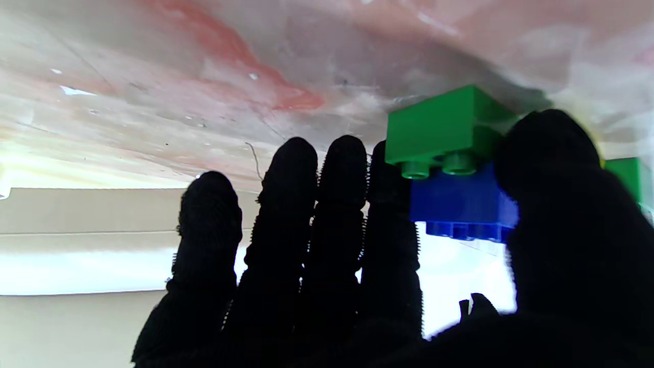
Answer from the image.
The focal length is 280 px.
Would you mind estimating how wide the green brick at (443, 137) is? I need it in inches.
1.0 in
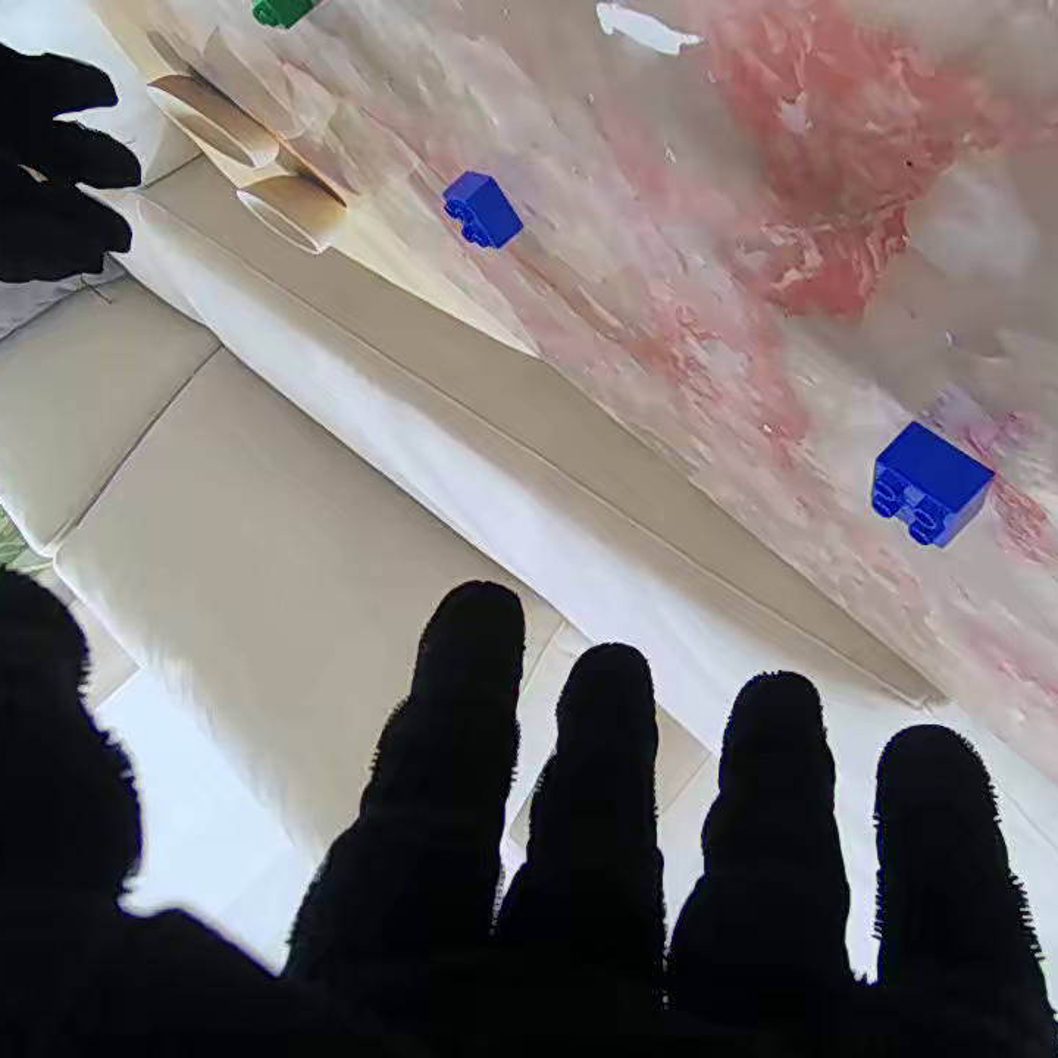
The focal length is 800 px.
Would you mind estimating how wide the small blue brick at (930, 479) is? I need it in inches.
1.3 in
